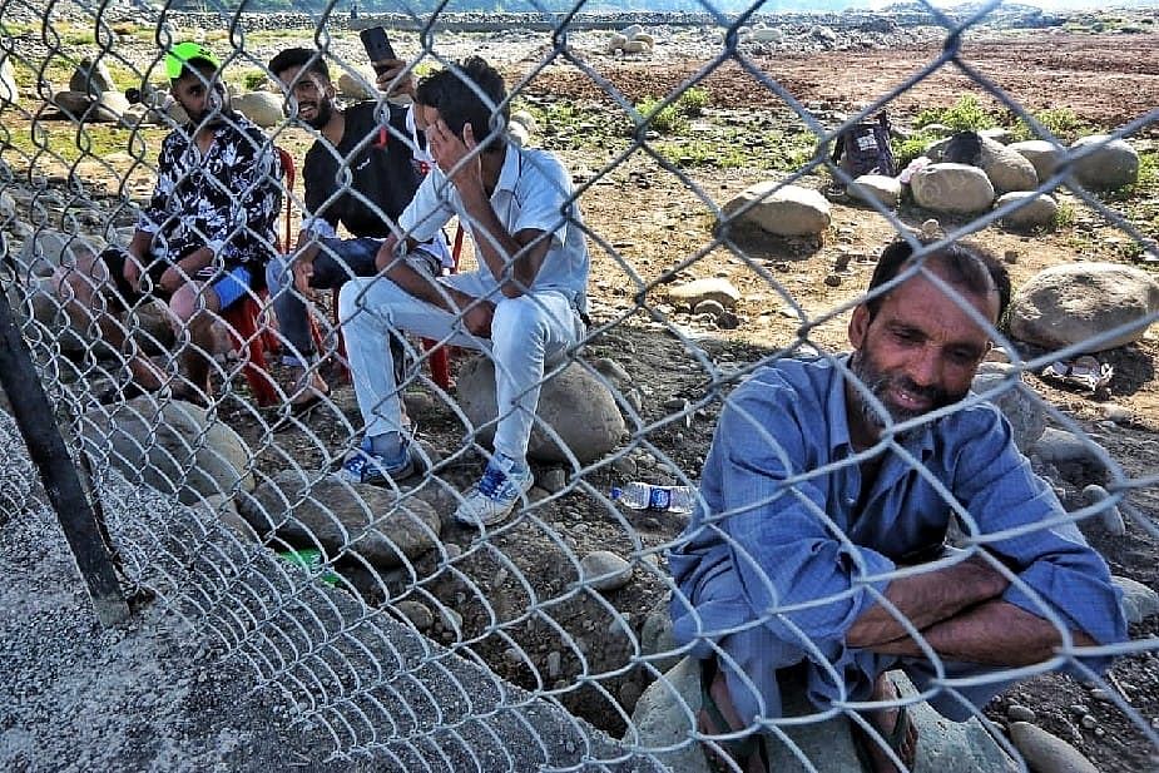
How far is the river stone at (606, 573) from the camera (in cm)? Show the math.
Edge pixels: (579, 570), (632, 570)
Real size: about 16.5 cm
Size in the image = 632 - 579 = 53 px
Focal length: about 870 px
Distance = focal length * real size / size in the image = 870 * 16.5 / 53 = 270.8 cm
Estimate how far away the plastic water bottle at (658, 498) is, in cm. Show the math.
Edge pixels: (611, 493), (694, 501)
Real size: about 30.5 cm
Size in the image = sqrt((694 - 611)^2 + (501 - 493)^2) = 83 px
Distance = focal length * real size / size in the image = 870 * 30.5 / 83 = 319.7 cm
